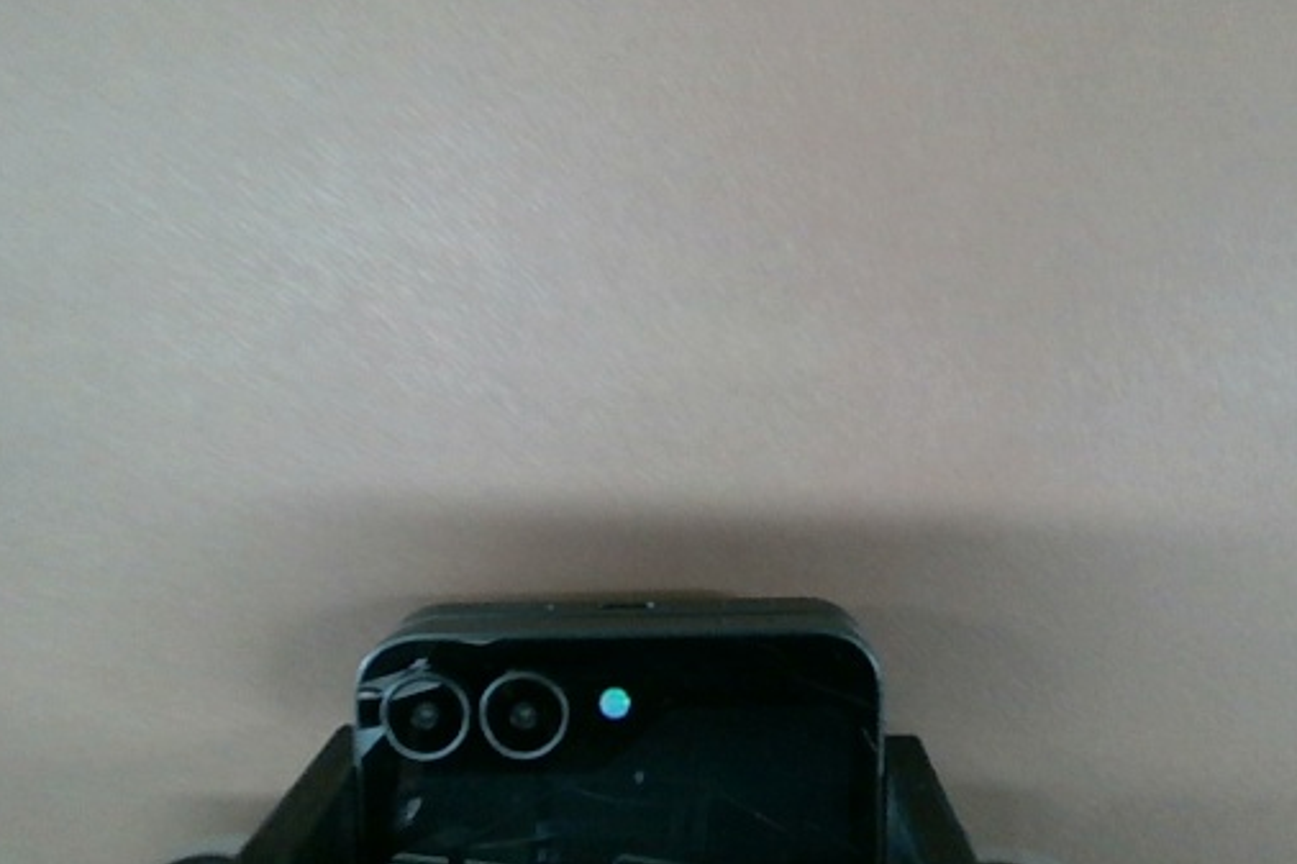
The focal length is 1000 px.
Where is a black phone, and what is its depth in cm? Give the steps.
Pixel: (624, 793)
Edges: (365, 797), (880, 797)
Size in pixels = 880 − 365 = 515 px
Physical size ≈ 6.8 cm
Distance = focal length × physical size ÷ size in pixels = 1000 × 6.8 ÷ 515 = 13.2 cm
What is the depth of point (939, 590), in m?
0.164
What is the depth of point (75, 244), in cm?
15.4
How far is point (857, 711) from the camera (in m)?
0.131
